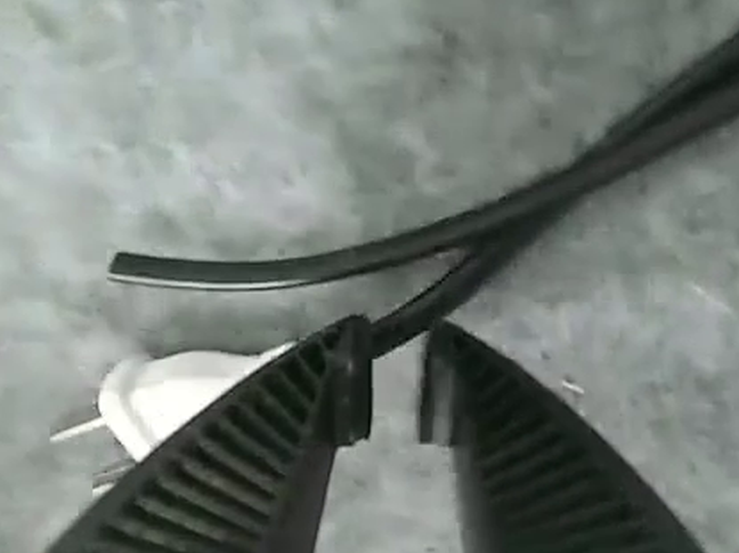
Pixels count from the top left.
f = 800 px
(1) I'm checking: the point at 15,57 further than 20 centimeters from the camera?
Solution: no
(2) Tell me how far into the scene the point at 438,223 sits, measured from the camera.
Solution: 12.5 centimeters
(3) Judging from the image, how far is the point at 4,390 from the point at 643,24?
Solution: 12.3 centimeters
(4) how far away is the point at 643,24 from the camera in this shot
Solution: 10.9 centimeters
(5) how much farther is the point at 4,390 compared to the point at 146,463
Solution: 5.3 centimeters
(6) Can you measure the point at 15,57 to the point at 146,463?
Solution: 6.7 centimeters
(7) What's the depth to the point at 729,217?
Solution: 11.9 centimeters
